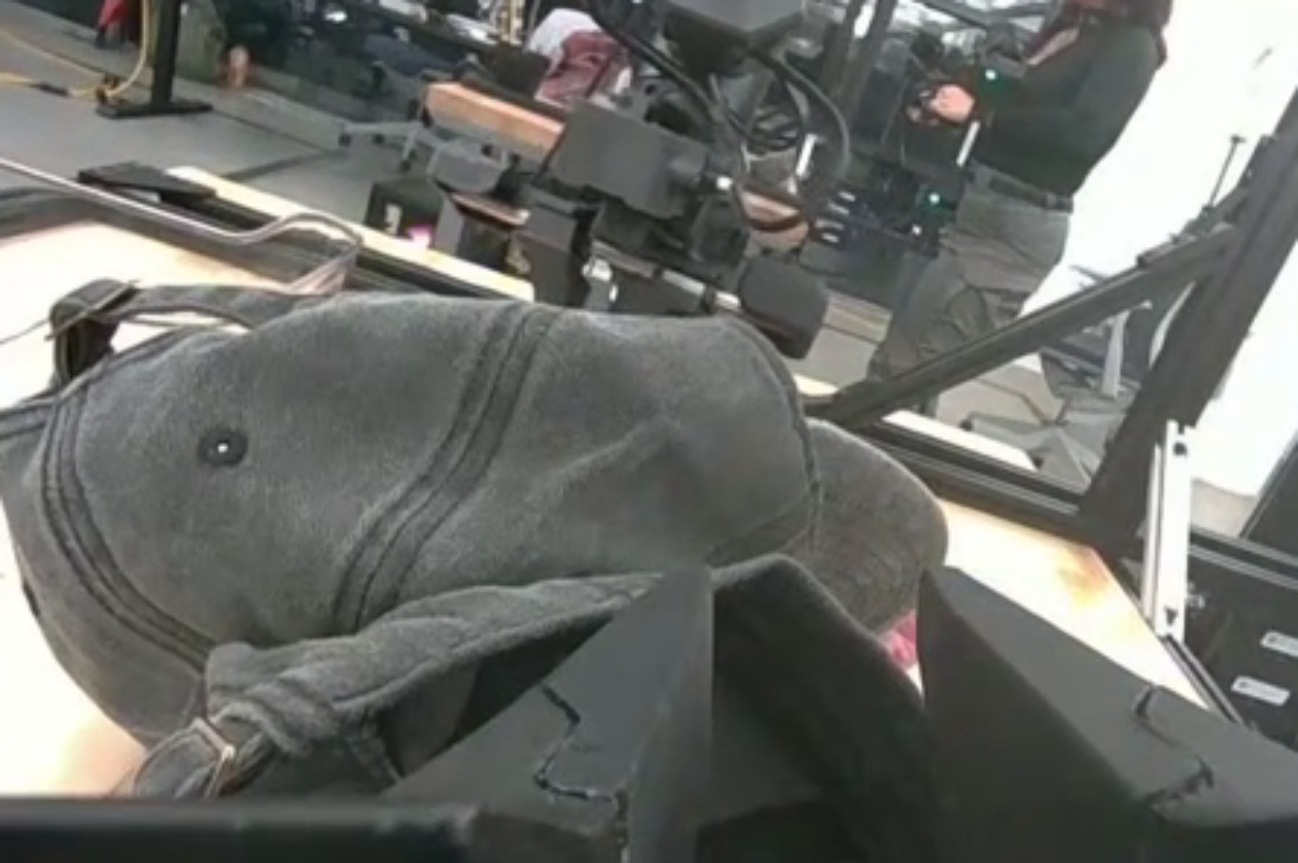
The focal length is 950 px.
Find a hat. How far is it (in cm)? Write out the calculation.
Pixel: (293, 470)
Edge pixels: (10, 529), (800, 409)
Span in pixels = √((800 - 10)² + (529 - 409)²) = 799 px
True span ≈ 16.7 cm
Depth = focal length × true span / span in pixels = 950 × 16.7 / 799 = 19.9 cm
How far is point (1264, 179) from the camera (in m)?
0.591
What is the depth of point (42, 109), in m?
3.399
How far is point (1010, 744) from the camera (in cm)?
8.0
